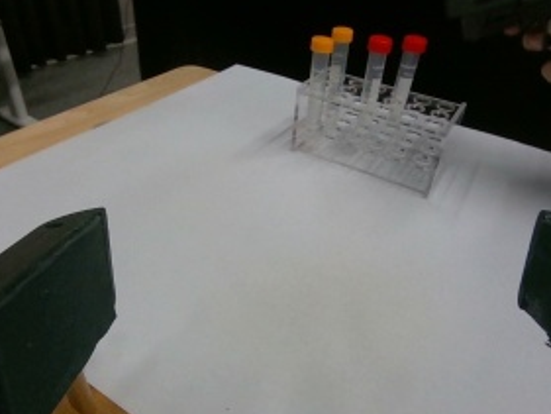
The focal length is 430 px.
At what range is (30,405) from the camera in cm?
6.4

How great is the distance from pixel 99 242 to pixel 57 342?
20mm

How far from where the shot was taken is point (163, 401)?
0.23 meters

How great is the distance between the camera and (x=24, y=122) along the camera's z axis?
1.67m

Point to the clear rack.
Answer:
(381,134)

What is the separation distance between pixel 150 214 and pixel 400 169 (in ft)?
0.85

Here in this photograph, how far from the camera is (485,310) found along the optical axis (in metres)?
0.30

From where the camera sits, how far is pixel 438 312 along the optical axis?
0.30 meters

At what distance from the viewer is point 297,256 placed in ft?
1.10

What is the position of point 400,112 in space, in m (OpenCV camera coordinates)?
(0.124, -0.093, 0.419)

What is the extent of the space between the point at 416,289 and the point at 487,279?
0.206ft

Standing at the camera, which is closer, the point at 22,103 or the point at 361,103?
the point at 361,103

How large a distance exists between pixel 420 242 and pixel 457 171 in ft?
0.47

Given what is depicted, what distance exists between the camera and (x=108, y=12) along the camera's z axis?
2391 millimetres

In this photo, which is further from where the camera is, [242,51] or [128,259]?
[242,51]

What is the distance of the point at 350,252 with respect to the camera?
344 millimetres

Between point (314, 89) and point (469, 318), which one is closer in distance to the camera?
point (469, 318)

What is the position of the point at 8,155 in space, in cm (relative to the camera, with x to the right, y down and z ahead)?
(-28.8, -5.5, 45.6)
